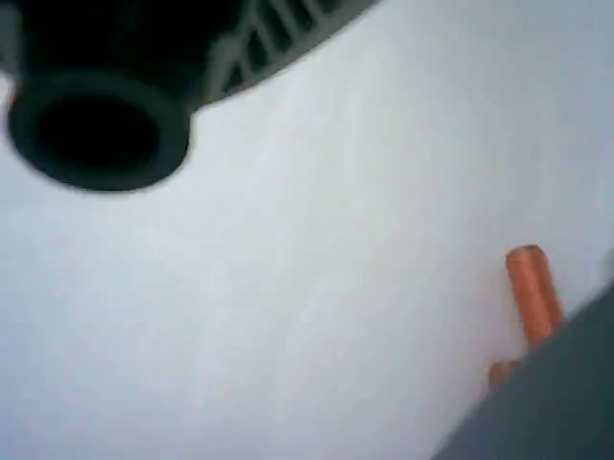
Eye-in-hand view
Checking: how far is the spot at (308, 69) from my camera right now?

203 mm

